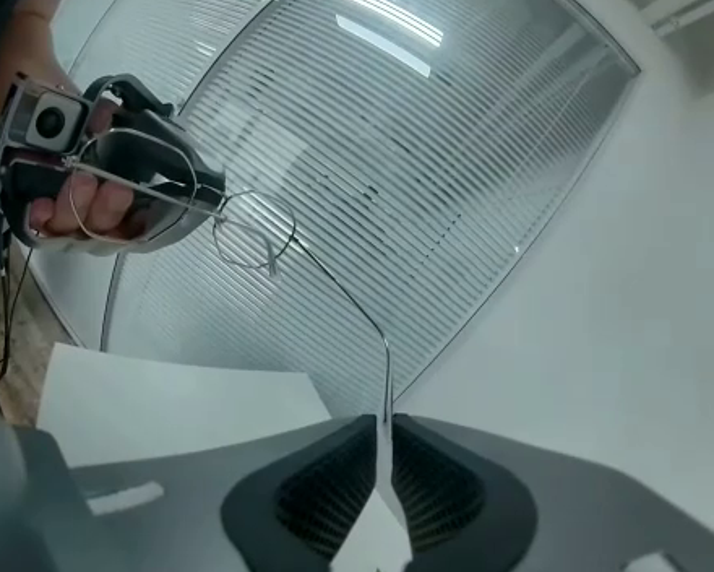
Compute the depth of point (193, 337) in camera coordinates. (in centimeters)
69.4
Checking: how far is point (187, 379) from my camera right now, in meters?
0.443
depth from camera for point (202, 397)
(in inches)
17.1
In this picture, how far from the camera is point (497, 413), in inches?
19.8
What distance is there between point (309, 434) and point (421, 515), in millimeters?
55
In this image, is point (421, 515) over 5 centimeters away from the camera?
yes
